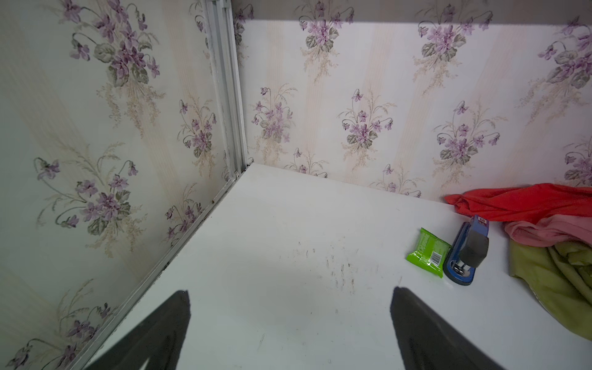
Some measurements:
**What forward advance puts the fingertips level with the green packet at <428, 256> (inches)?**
7.8 inches

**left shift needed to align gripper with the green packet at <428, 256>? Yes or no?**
no

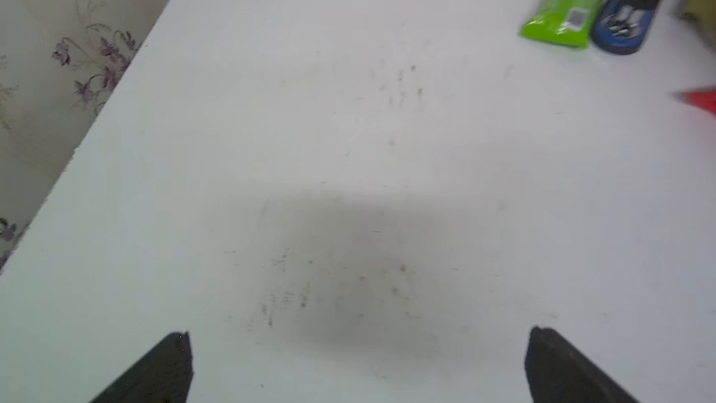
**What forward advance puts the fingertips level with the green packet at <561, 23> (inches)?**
10.0 inches

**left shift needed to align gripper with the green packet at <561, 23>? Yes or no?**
no

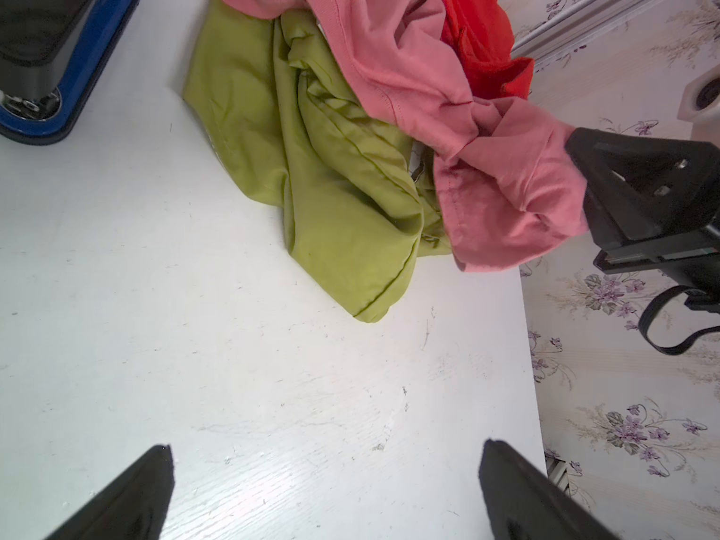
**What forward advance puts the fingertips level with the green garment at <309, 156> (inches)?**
8.1 inches

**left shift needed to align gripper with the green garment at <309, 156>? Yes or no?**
yes

